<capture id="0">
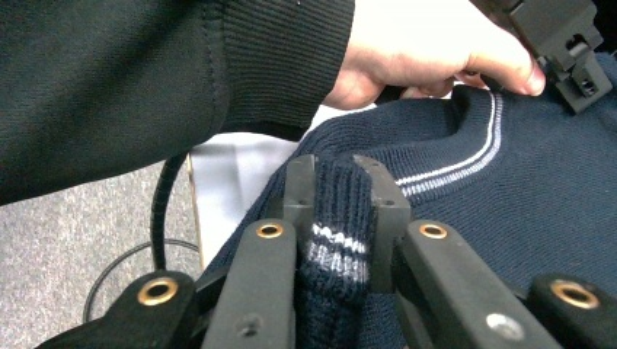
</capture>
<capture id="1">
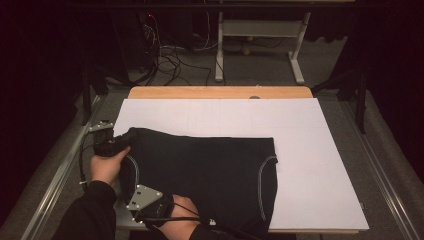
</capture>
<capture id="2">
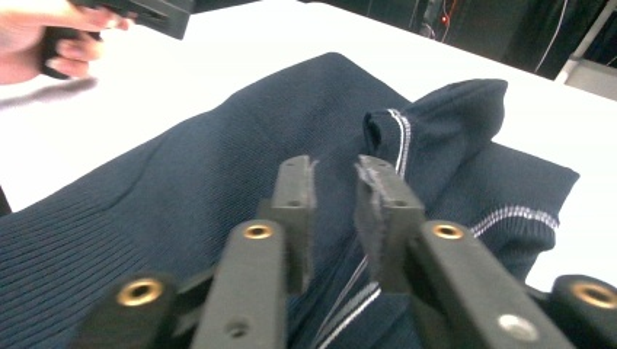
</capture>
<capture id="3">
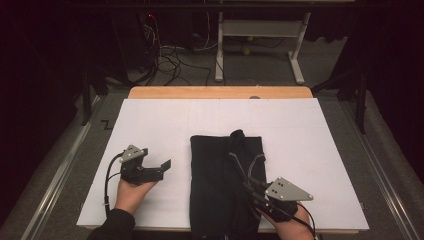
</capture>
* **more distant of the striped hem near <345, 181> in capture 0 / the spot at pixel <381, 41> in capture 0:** spot at pixel <381, 41> in capture 0
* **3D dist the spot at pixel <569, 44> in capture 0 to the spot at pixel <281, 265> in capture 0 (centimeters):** 21
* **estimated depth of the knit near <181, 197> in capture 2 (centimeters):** 20
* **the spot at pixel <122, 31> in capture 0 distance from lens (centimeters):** 10
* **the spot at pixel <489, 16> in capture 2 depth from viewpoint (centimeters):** 148
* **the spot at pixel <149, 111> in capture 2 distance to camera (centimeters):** 29
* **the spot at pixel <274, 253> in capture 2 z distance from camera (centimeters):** 6
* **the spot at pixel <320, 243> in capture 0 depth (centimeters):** 8
